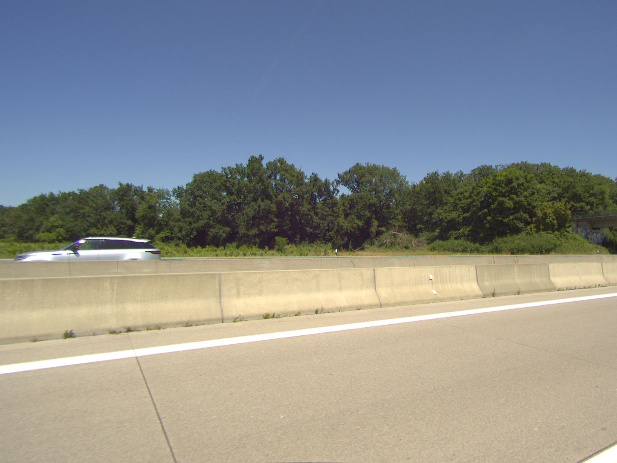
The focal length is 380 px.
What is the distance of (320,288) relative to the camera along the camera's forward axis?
7746 mm

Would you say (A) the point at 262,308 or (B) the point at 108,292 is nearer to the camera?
(B) the point at 108,292

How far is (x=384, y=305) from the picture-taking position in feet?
26.6

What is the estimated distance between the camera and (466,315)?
727 cm

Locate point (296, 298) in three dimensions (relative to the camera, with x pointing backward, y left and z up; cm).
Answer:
(-738, 23, -124)

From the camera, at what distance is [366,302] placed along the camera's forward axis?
809 cm

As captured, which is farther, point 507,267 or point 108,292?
point 507,267

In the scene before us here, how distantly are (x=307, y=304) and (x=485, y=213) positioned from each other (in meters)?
70.8

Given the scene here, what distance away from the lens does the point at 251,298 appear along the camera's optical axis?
7002 mm

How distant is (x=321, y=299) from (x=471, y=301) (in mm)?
3722

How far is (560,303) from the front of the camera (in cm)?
883

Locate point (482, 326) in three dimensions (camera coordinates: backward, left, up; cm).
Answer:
(-641, -295, -155)

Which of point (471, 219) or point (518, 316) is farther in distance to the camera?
point (471, 219)

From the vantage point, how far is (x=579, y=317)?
7.29 metres

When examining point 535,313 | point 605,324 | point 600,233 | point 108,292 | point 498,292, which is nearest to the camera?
point 108,292

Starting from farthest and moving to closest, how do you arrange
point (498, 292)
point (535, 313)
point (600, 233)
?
point (600, 233)
point (498, 292)
point (535, 313)

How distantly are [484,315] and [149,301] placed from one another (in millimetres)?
6020

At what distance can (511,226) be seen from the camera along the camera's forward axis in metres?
67.8

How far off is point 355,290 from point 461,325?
235cm

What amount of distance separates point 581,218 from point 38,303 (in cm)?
7818

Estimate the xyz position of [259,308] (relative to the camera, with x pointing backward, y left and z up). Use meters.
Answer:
(-6.92, 0.89, -1.35)

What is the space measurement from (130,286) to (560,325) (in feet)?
24.1

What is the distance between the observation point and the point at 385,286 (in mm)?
8619
